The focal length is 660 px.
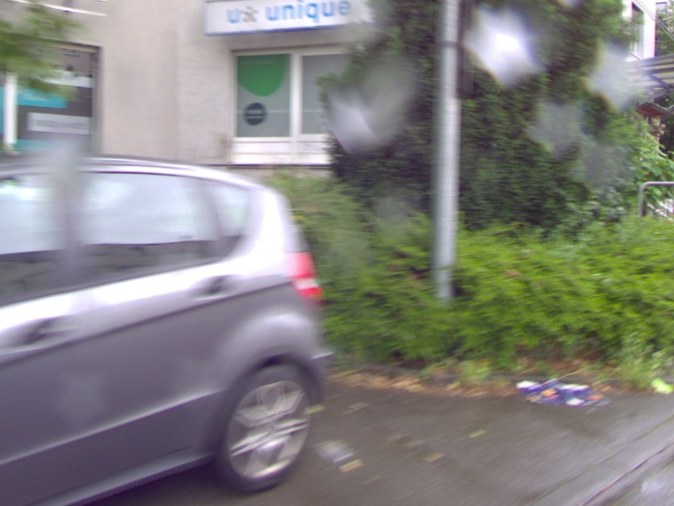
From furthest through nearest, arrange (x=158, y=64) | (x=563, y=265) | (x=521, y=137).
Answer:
1. (x=158, y=64)
2. (x=521, y=137)
3. (x=563, y=265)

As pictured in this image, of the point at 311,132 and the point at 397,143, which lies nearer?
the point at 397,143

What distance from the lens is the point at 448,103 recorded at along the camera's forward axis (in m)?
5.54

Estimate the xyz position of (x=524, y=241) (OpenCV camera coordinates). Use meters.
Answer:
(1.89, -0.13, 7.17)

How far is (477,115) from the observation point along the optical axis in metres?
6.58

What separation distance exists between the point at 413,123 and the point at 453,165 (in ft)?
2.19

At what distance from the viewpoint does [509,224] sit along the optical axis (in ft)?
23.1

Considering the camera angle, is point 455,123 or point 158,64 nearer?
point 455,123

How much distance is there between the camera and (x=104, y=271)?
3.88 m

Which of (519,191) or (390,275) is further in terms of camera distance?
(519,191)

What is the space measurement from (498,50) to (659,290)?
246cm

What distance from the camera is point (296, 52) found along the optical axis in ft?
39.0

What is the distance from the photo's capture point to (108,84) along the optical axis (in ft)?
36.4

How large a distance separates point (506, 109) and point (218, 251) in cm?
424

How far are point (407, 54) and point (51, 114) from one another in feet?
22.0

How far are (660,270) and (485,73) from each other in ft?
7.41

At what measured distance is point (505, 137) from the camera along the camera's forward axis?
21.5ft

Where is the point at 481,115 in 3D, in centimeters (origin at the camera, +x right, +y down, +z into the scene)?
(137, -128, 652)

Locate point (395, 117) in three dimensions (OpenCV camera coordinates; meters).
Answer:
(0.59, -1.35, 6.90)

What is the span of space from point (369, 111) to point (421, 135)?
0.73m

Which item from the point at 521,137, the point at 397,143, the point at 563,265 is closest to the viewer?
the point at 563,265

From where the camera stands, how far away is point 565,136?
701 cm

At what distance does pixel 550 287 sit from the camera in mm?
5631
